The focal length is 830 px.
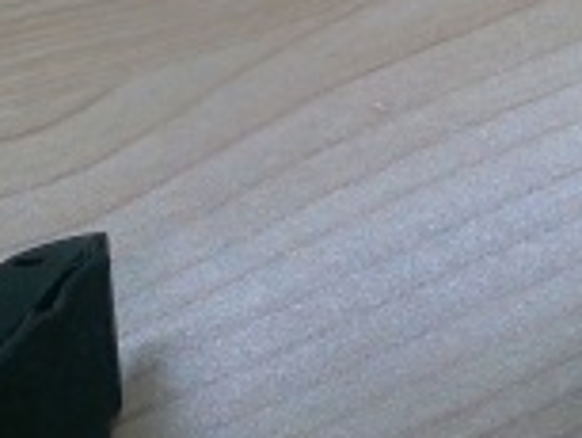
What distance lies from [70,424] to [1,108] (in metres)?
0.07

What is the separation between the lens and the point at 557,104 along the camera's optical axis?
0.12 m

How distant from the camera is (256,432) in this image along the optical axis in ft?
0.33

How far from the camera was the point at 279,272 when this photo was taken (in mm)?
113

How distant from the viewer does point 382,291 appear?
4.35 inches

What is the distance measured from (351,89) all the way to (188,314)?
4.4 centimetres

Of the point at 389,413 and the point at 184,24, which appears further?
the point at 184,24

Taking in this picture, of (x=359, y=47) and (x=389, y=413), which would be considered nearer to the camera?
(x=389, y=413)

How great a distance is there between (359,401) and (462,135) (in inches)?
1.74

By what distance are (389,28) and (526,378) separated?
0.202ft

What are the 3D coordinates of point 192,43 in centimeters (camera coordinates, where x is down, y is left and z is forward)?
(-2.8, 1.6, 13.5)

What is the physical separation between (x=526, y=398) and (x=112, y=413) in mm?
51

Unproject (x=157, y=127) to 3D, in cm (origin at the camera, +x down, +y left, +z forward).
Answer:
(-1.4, 2.0, 12.6)

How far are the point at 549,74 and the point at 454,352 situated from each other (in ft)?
0.16

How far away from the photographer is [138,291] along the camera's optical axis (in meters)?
0.11

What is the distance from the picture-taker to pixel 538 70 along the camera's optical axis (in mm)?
129

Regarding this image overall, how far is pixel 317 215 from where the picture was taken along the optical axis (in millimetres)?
117

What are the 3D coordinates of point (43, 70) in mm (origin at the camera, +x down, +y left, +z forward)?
(-23, 39, 133)

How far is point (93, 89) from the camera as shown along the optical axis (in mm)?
131

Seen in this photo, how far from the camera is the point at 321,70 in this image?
13.0 centimetres
